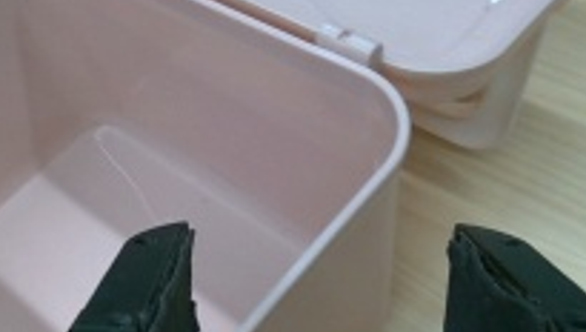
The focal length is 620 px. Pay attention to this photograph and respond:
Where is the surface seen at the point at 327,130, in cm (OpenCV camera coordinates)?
(1.1, -1.2, 21.5)

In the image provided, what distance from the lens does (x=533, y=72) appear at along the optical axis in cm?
34.7

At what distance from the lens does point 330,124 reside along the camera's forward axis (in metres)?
0.212

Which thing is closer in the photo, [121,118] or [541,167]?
[541,167]

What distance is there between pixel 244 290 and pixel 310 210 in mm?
51

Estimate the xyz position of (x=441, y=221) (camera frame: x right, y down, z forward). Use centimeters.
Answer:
(7.0, 2.7, 29.8)

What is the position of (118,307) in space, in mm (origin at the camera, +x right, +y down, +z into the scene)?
(-21, 17, 74)

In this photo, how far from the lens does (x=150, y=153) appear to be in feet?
1.128

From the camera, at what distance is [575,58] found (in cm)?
35.0

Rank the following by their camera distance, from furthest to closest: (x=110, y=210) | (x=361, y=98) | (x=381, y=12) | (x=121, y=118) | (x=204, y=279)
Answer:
(x=121, y=118)
(x=110, y=210)
(x=204, y=279)
(x=381, y=12)
(x=361, y=98)

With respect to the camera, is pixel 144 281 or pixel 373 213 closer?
pixel 144 281

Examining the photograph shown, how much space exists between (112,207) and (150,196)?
0.81 inches

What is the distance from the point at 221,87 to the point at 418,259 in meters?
0.120

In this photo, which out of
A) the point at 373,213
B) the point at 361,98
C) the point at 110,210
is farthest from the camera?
the point at 110,210

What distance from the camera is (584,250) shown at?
28.1cm

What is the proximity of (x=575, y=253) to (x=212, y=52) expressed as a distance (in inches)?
7.17

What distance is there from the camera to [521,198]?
0.301 m

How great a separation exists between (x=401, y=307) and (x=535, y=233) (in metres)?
0.073

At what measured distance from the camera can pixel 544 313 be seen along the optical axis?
0.073 m

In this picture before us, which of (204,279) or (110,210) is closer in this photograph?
(204,279)

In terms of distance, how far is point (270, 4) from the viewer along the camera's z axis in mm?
241

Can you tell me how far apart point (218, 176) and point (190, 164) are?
2.2 centimetres

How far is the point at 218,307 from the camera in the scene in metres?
0.283
